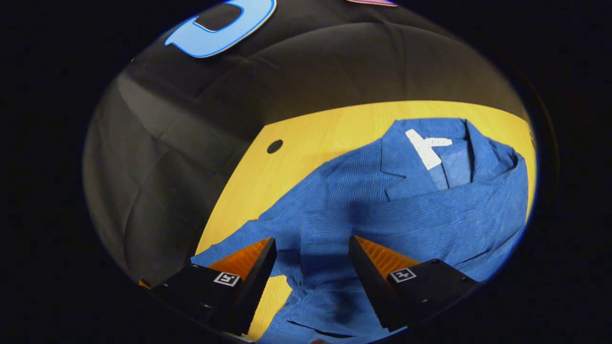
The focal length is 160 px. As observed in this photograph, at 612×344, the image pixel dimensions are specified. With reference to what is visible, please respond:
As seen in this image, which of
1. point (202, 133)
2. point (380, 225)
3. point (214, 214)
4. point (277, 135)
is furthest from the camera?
point (202, 133)

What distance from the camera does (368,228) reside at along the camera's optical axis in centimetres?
17.3

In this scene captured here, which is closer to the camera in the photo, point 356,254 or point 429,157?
point 356,254

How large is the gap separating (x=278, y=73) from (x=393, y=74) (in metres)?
0.27

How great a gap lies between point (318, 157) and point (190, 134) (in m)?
0.58

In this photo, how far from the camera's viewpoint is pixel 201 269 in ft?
0.20

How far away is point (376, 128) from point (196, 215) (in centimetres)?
86.0

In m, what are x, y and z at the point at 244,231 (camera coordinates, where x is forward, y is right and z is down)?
(0.272, -0.127, 0.128)

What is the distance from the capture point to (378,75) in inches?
9.54

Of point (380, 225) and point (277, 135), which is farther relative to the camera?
point (277, 135)

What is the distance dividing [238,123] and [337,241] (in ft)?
1.84

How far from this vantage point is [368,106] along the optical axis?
13.05 inches

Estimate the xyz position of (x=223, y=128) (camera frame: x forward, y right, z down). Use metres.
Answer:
(0.552, -0.356, -0.225)

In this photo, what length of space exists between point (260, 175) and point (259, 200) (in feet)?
0.27

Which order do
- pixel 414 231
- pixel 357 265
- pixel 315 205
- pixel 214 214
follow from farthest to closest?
pixel 214 214 → pixel 315 205 → pixel 414 231 → pixel 357 265

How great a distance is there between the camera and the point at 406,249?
0.436ft

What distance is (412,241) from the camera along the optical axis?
0.439ft

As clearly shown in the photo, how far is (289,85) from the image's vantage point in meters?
0.33

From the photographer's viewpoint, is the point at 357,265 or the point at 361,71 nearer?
the point at 357,265

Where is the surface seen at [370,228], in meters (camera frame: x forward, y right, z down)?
(0.173, 0.081, 0.076)

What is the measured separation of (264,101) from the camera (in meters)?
0.40

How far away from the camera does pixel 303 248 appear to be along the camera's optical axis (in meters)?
0.20

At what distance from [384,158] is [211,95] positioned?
534 millimetres
